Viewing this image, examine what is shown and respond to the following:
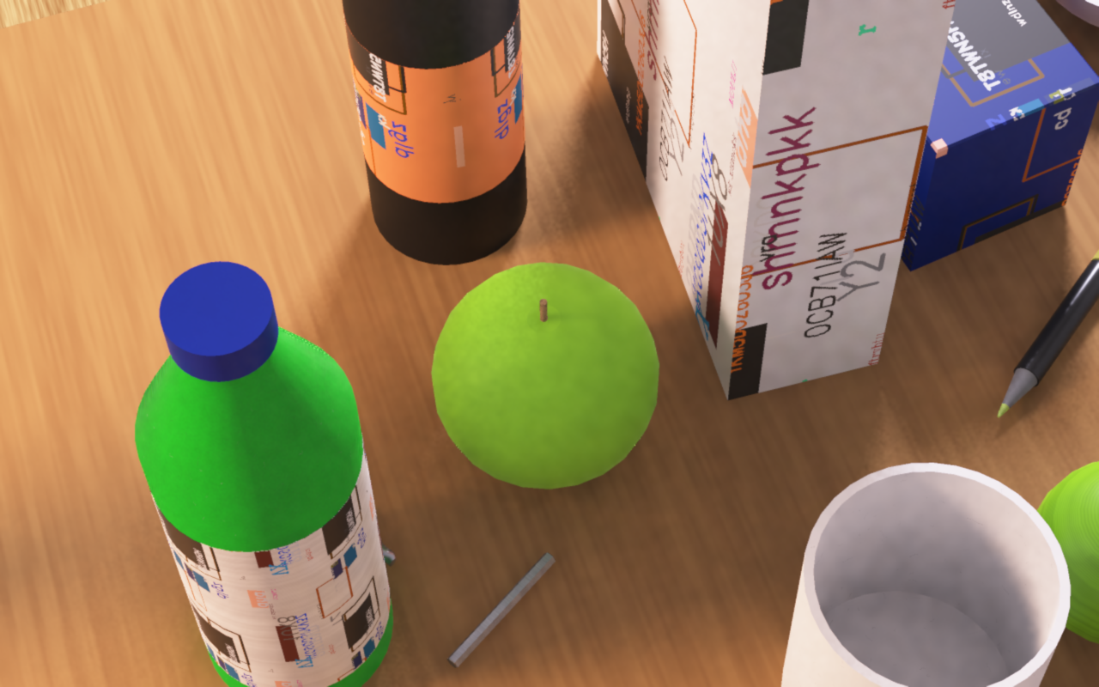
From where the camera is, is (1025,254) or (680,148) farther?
(1025,254)

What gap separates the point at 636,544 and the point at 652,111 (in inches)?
6.29

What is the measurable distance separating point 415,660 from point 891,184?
22.4 cm

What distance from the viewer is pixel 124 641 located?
2.407ft

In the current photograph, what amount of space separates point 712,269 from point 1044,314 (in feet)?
0.444

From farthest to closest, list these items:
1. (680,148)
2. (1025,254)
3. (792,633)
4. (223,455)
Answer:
1. (1025,254)
2. (680,148)
3. (792,633)
4. (223,455)

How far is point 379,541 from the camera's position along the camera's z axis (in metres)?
0.689

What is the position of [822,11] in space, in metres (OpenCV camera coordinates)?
(0.077, -0.094, 0.608)

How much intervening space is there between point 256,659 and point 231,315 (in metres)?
0.158

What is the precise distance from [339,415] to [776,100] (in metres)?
0.159

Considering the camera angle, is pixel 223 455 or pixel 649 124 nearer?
pixel 223 455

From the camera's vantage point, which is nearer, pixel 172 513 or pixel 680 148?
pixel 172 513

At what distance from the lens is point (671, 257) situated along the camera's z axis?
32.09 inches

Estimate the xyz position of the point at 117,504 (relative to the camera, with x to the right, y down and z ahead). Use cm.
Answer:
(-15.3, 5.7, 76.2)

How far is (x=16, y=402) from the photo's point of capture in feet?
2.576

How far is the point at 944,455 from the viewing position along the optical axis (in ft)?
2.518

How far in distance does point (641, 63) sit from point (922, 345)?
0.146 meters

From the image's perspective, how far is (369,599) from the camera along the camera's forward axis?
687mm

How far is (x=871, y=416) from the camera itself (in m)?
0.776

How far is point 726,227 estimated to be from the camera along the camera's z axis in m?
0.716

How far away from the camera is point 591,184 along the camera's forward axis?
0.834 meters

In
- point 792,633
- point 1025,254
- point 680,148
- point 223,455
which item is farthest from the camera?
point 1025,254

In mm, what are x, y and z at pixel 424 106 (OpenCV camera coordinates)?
(-43, -80, 734)
